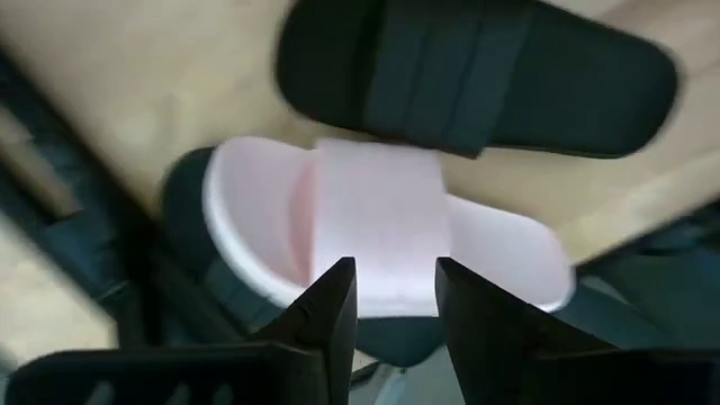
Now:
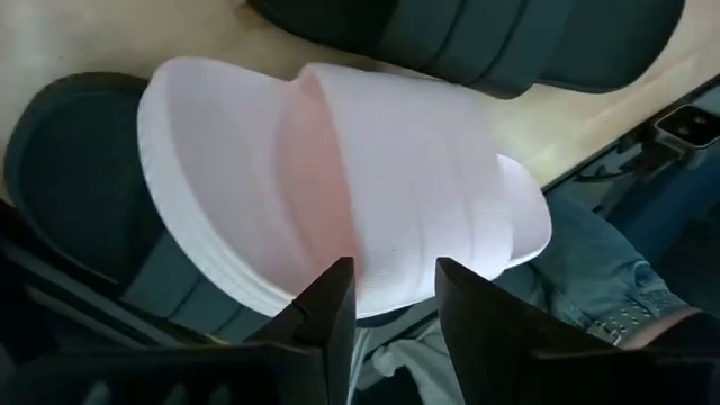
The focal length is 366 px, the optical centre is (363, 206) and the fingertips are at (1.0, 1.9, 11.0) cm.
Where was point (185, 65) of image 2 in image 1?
[240, 142]
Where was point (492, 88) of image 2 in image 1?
[457, 151]
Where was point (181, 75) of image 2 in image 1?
[237, 149]
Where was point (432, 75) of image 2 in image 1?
[409, 143]
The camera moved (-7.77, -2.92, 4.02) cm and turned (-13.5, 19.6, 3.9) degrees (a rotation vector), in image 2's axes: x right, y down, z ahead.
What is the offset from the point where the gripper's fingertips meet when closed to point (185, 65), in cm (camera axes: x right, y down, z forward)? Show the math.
Same point in image 1: (240, 142)
Lens distortion: small
With the camera's turn undone = (240, 142) rotated by (13.5, -19.6, -3.9) degrees = (47, 38)
Shift in x = 47 − 185 = -138 px
Pixels from centre = 47 − 363 = -316 px
Depth = (focal length × move right − pixels from centre × move ahead) ÷ shift = (366 × (-7.77) − (-316) × 4.02) ÷ (-138) = (-2843.82 − (-1270.32)) ÷ (-138) = -1573.5 ÷ (-138) = 11.4 cm
Right of the camera = (x − centre x) × depth ÷ focal length = (185 − 363) × 11.4 ÷ 366 = -5.5 cm
Down from the camera = (y − centre y) × depth ÷ focal length = (65 − 206) × 11.4 ÷ 366 = -4.4 cm
From the fingertips = (right, down, depth) − fingertips = (-5.5, -4.4, 11.4) − (1.0, 1.9, 11.0) = (-6.5, -6.3, 0.4) cm
Between the fingers? no
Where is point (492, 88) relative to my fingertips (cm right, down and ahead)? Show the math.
Same point in image 1: (457, 151)
Lens distortion: small
With the camera's turn undone = (457, 151) rotated by (13.5, -19.6, -3.9) degrees = (324, 58)
Shift in x = 324 − 492 = -168 px
Pixels from centre = 324 − 363 = -39 px
Depth = (focal length × move right − pixels from centre × move ahead) ÷ shift = (366 × (-7.77) − (-39) × 4.02) ÷ (-168) = (-2843.82 − (-156.78)) ÷ (-168) = -2687.04 ÷ (-168) = 16.0 cm
Right of the camera = (x − centre x) × depth ÷ focal length = (492 − 363) × 16.0 ÷ 366 = 5.6 cm
Down from the camera = (y − centre y) × depth ÷ focal length = (88 − 206) × 16.0 ÷ 366 = -5.2 cm
From the fingertips = (right, down, depth) − fingertips = (5.6, -5.2, 16.0) − (1.0, 1.9, 11.0) = (4.6, -7.1, 5.0) cm
Between the fingers? no
